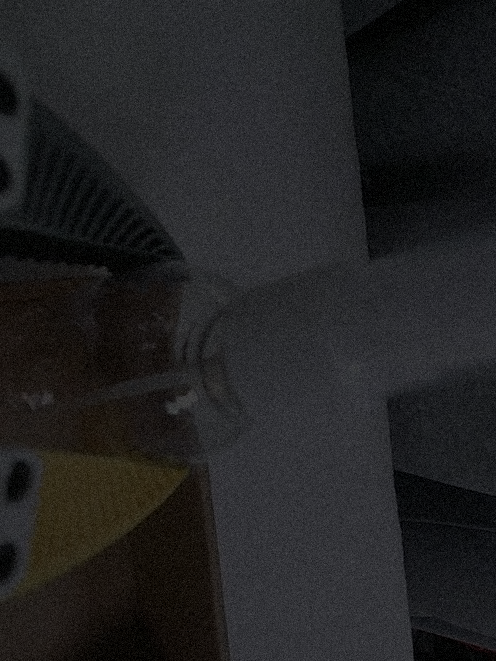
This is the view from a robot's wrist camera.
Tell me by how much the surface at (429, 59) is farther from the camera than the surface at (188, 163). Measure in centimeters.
6.6

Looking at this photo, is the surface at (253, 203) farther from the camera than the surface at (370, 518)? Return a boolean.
False

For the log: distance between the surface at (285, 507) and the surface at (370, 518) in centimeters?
8.2

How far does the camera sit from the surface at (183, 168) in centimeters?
19.1

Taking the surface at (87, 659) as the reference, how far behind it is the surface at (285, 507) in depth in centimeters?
7.1

